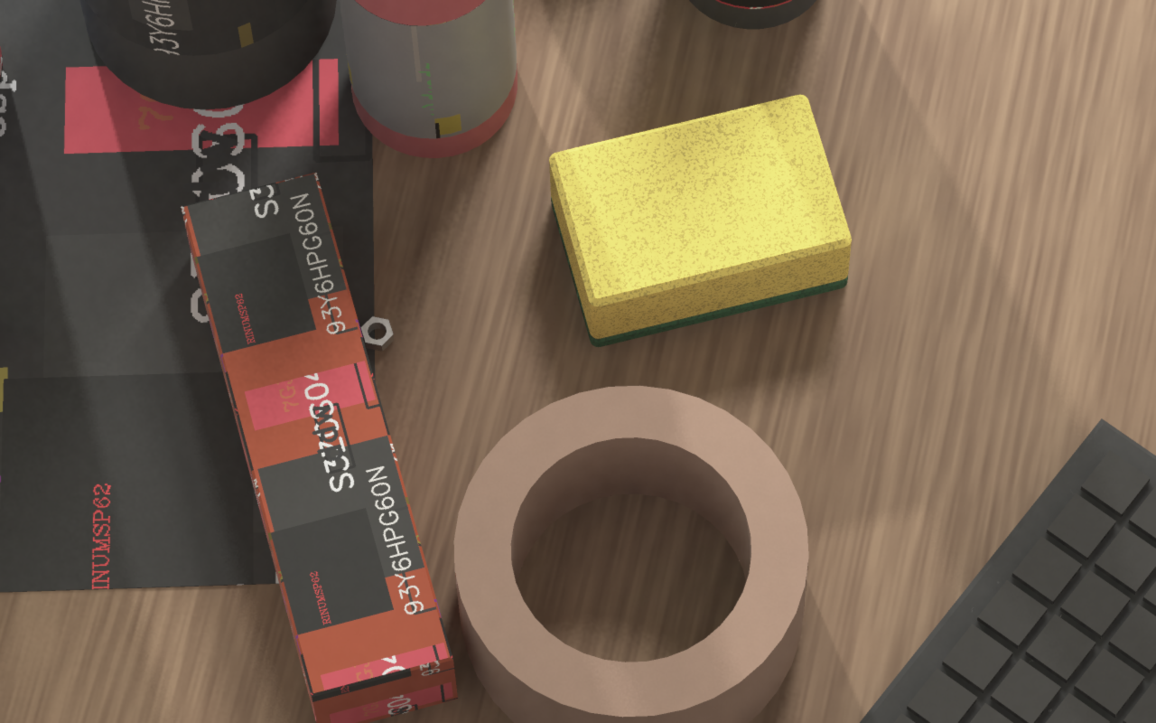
Camera distance of the nut at column 374, row 325?
1.51 m.
Along the viewing direction, how far away is the box at column 320, row 454?
1.45 m.
distance the nut at column 374, row 325 and the box at column 320, row 454
0.07 m.
Along the viewing direction, how far away is the sponge at column 700, row 220?
1.48 m.
